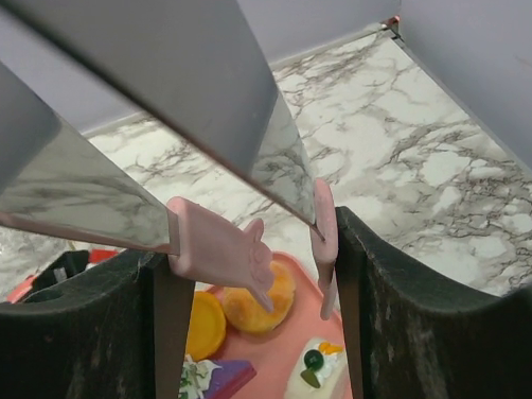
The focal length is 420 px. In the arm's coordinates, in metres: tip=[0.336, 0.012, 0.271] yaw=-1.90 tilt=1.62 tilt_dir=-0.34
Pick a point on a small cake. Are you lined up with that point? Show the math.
Small cake: at (317, 383)
Where the gripper would land, going straight down: (332, 381)
Error right in the picture ≈ -0.011 m
Error up in the picture ≈ -0.002 m
Picture right, in the arm's axes = (cos(yaw), sin(yaw)) = (cos(-1.90), sin(-1.90)) = (-0.323, -0.946)
Picture up, in the arm's axes = (-sin(yaw), cos(yaw)) = (0.946, -0.323)
Move = error right · picture right + error up · picture up = -0.011 · (-0.323, -0.946) + (-0.002) · (0.946, -0.323) = (0.002, 0.011) m
Target = tip + move = (0.336, 0.012) + (0.002, 0.011) = (0.338, 0.023) m
Distance to move = √(0.002² + 0.011²) = 0.011 m
Lined up (within 0.02 m)? 0.011 < 0.02, so yes
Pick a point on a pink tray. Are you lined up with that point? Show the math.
Pink tray: at (272, 353)
Where the gripper would land, going straight down: (332, 381)
Error right in the picture ≈ -0.055 m
Error up in the picture ≈ 0.037 m
Picture right, in the arm's axes = (cos(yaw), sin(yaw)) = (cos(-1.90), sin(-1.90)) = (-0.323, -0.946)
Picture up, in the arm's axes = (-sin(yaw), cos(yaw)) = (0.946, -0.323)
Move = error right · picture right + error up · picture up = -0.055 · (-0.323, -0.946) + 0.037 · (0.946, -0.323) = (0.053, 0.040) m
Target = tip + move = (0.336, 0.012) + (0.053, 0.040) = (0.389, 0.052) m
Distance to move = √(0.053² + 0.040²) = 0.066 m
Lined up (within 0.02 m)? 0.066 ≥ 0.02, so no
